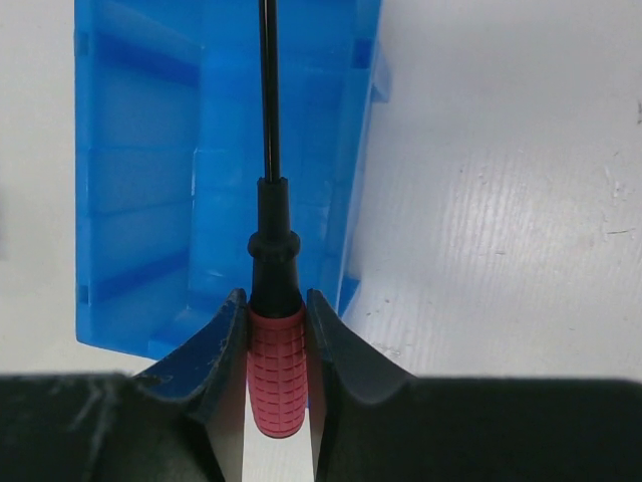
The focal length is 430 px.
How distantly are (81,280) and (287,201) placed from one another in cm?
16.7

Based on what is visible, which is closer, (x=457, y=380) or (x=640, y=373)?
(x=457, y=380)

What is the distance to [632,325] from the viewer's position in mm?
282

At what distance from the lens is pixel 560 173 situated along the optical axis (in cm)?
27.4

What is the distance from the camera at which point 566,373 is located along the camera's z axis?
29.6 centimetres

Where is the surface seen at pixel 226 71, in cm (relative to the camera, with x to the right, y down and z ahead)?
(-6.8, -12.1, 30.6)

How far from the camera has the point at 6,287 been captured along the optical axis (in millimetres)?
395

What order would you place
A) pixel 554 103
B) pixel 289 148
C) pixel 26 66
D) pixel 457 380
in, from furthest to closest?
1. pixel 26 66
2. pixel 289 148
3. pixel 554 103
4. pixel 457 380

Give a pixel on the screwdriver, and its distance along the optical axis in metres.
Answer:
[276, 369], 0.140 metres

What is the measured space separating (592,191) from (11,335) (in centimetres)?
50.5

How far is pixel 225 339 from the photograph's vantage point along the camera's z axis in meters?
0.10

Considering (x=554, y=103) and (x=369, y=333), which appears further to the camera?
(x=369, y=333)

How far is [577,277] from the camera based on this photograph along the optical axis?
283mm

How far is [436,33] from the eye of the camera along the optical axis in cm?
27.4

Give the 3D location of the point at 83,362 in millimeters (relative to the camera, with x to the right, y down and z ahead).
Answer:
(-224, 114, 388)

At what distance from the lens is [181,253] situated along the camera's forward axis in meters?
0.33

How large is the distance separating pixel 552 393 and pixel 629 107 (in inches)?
11.36

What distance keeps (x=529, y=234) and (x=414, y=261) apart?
7.2 cm
